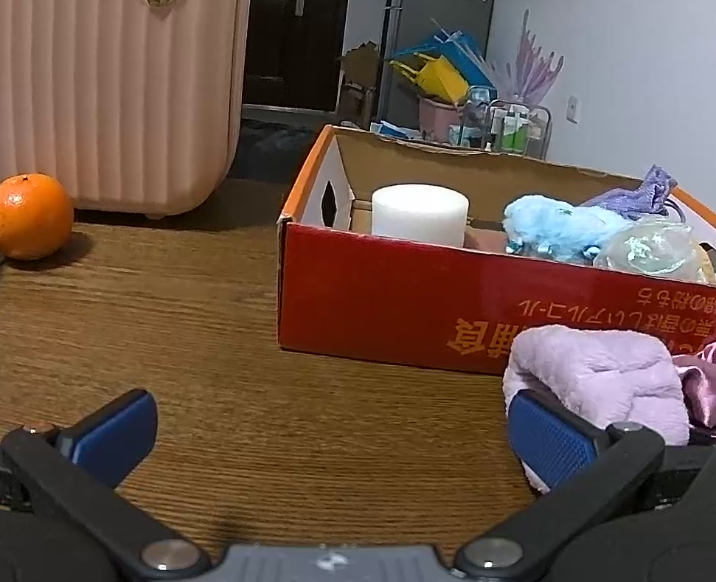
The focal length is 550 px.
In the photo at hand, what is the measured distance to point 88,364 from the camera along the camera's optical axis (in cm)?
24.6

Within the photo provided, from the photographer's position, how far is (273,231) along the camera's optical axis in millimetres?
411

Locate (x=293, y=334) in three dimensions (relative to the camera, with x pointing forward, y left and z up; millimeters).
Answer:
(276, 32, -22)

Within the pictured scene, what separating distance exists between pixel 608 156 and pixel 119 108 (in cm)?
146.1

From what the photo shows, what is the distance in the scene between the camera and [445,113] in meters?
2.399

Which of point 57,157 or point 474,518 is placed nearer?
point 474,518

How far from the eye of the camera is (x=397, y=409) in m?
0.253

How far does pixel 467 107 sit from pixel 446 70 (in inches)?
16.96

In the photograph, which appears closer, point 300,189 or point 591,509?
point 591,509

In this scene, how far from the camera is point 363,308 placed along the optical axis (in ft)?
0.869

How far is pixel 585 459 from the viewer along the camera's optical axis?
0.335 ft

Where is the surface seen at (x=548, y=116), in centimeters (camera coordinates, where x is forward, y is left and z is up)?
(188.2, -70.7, 63.4)

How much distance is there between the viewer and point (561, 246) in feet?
0.991

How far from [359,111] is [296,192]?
3974mm

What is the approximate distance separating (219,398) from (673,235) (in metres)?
0.247

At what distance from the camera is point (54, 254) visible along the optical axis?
1.090 feet

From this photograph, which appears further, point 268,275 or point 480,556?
point 268,275
